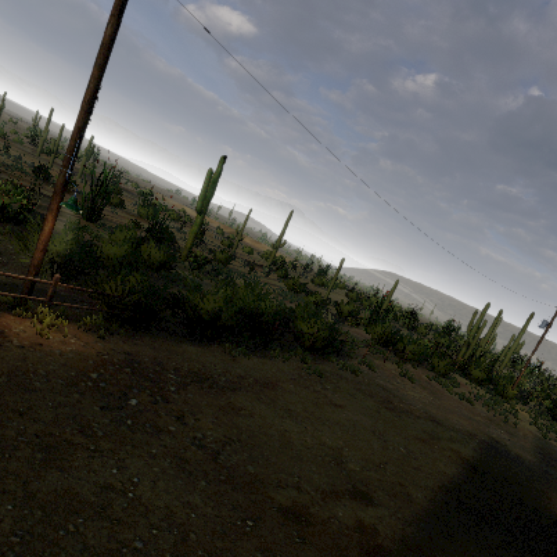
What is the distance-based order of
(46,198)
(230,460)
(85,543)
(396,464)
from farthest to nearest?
1. (46,198)
2. (396,464)
3. (230,460)
4. (85,543)

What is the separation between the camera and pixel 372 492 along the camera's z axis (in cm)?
771

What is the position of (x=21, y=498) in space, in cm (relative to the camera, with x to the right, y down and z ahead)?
(-270, 236, 466)

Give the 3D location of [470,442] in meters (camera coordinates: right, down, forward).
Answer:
(6.56, 5.63, 13.88)

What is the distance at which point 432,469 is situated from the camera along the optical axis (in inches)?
398

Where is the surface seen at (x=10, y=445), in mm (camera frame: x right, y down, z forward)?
(-3245, 2086, 5487)

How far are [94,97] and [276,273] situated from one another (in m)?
48.4

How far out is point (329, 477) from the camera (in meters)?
7.66

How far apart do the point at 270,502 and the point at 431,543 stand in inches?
117

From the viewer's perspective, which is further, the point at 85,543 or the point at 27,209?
the point at 27,209

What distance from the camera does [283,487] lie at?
6.77 meters

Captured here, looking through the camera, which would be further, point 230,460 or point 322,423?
point 322,423

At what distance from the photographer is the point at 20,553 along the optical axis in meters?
3.97

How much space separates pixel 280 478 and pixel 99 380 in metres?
3.73

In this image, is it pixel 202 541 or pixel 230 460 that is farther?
pixel 230 460

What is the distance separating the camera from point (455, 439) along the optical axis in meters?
13.5

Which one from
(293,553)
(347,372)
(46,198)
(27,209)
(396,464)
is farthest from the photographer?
(46,198)

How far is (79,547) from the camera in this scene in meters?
4.23

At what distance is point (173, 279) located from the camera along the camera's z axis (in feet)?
74.3

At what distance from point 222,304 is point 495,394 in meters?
26.5

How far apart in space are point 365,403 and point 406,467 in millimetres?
4127

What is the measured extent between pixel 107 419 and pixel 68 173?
215 inches

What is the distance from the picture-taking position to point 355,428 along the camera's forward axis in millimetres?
10682
